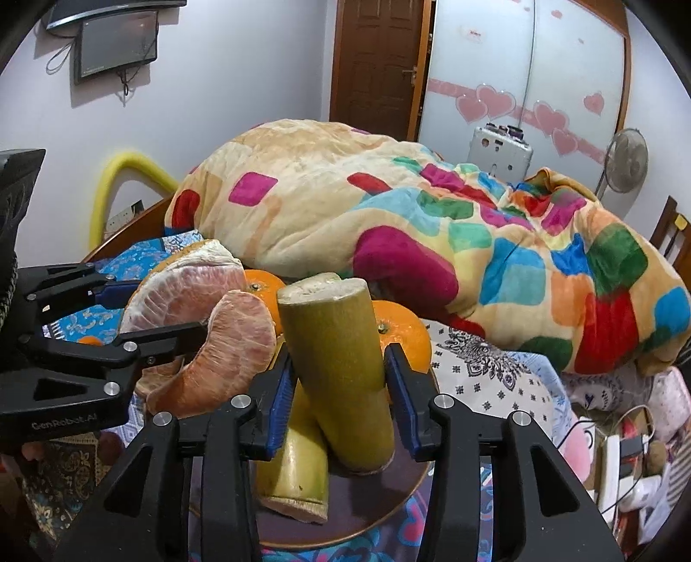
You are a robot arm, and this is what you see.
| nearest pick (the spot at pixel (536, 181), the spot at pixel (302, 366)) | the spot at pixel (302, 366) |
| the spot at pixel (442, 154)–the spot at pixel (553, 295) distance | 165.2 centimeters |
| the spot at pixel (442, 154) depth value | 162.0 centimeters |
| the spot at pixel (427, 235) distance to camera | 39.0 centimeters |
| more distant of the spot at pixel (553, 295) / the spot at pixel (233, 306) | the spot at pixel (553, 295) |
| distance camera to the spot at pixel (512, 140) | 109.3 centimeters |
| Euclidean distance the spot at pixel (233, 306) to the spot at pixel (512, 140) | 163.6 centimeters |
